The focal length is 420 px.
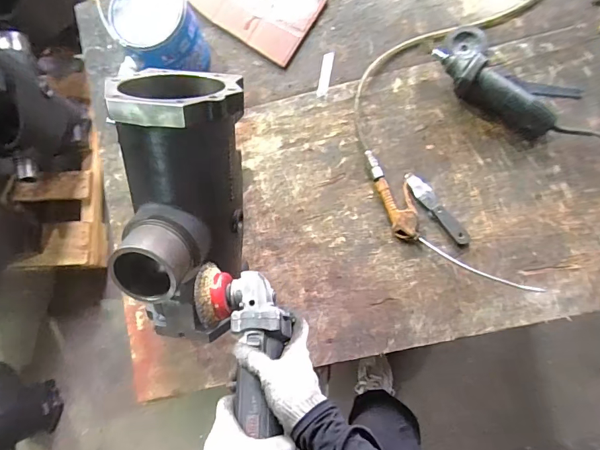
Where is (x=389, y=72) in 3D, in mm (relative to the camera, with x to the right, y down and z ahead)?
(192, -326, 949)

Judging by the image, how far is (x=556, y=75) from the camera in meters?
0.952

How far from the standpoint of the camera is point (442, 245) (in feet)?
2.840

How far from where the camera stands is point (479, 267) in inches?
34.03

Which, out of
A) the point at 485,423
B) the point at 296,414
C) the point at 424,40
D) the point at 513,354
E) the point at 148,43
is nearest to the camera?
the point at 296,414

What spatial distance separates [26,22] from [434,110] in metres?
1.135

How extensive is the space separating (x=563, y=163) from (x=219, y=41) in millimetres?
786

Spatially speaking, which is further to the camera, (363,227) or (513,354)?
(513,354)

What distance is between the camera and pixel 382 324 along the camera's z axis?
84.0 cm

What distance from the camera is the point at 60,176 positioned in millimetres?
1362

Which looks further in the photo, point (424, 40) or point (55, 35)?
point (55, 35)

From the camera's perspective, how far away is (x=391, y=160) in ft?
3.007

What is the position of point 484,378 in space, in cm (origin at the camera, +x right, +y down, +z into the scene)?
(57.5, 48.3, 127.9)

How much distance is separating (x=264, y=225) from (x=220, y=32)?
451mm

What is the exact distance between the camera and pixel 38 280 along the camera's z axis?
4.634 ft

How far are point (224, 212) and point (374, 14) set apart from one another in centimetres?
63.5

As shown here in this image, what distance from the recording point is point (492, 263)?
0.859 meters

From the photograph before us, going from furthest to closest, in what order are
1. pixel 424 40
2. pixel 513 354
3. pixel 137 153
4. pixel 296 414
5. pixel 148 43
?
pixel 513 354
pixel 424 40
pixel 148 43
pixel 137 153
pixel 296 414

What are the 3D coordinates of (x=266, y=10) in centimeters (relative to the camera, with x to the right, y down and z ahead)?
(-7.5, -46.8, 97.0)

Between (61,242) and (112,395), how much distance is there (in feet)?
1.818

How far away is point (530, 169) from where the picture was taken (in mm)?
896

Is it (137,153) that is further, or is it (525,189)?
(525,189)

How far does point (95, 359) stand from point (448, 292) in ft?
3.961
